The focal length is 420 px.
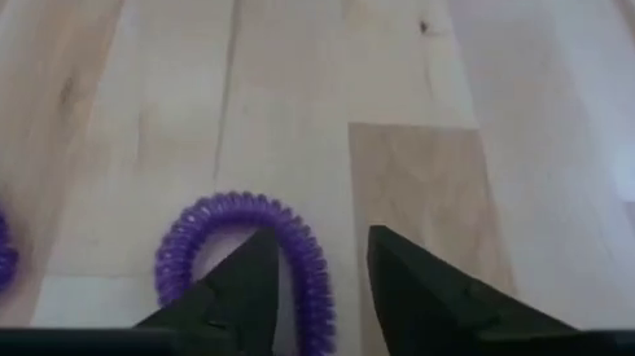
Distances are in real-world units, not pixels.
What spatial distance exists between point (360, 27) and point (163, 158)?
9.5 cm

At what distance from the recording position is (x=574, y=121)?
16.3 centimetres

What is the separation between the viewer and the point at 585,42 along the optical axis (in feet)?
0.61

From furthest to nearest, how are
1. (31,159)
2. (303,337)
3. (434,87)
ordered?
(434,87)
(31,159)
(303,337)

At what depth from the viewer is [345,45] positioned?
0.17 metres

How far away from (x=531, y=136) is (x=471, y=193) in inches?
1.44

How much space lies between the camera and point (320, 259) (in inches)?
4.47

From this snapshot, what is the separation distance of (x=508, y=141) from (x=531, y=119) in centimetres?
1.6

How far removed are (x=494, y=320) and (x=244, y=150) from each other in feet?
0.31

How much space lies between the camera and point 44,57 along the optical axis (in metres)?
0.14

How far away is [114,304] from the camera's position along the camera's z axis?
0.364 feet

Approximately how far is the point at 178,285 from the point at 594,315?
12.0 centimetres

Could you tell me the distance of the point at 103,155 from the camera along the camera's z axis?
0.13 meters

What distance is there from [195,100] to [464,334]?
0.381 feet

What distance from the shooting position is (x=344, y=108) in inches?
5.97

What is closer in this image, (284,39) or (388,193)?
(388,193)

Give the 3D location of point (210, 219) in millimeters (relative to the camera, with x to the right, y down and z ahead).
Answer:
(-30, 12, 115)

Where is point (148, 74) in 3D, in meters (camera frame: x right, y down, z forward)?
(-0.061, -0.038, 0.147)

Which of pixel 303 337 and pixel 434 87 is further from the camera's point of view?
pixel 434 87

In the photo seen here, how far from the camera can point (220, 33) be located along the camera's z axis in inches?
6.33

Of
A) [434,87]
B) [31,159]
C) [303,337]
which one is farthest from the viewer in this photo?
[434,87]

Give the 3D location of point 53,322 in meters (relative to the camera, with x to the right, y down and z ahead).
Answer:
(-0.070, 0.039, 0.107)

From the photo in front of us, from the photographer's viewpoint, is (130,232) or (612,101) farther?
(612,101)
